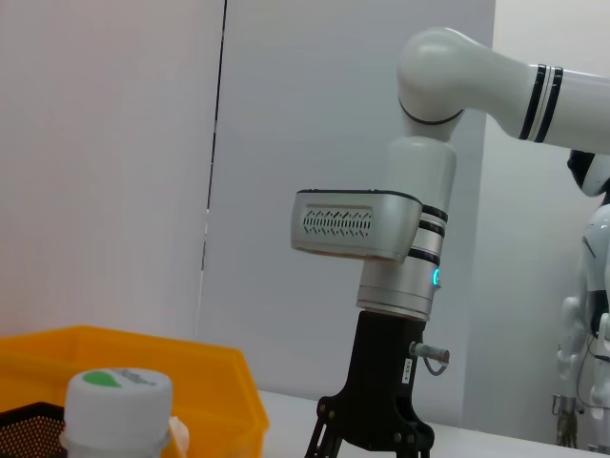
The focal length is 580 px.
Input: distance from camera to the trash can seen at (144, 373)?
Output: 0.19 metres.
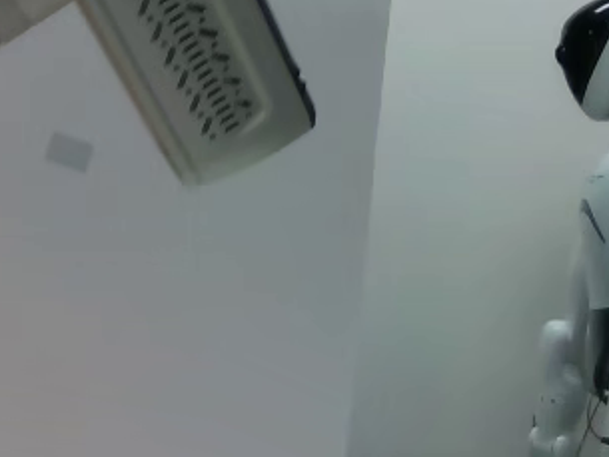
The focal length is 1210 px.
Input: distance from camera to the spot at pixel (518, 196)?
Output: 2.49 metres.
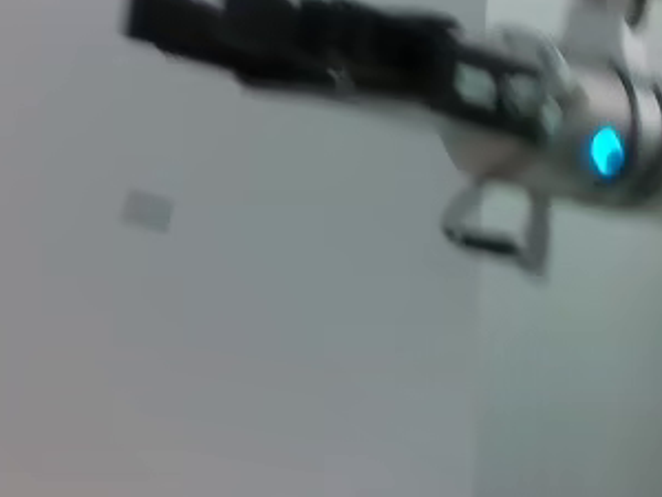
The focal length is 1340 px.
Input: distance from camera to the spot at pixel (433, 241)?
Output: 0.79 metres.
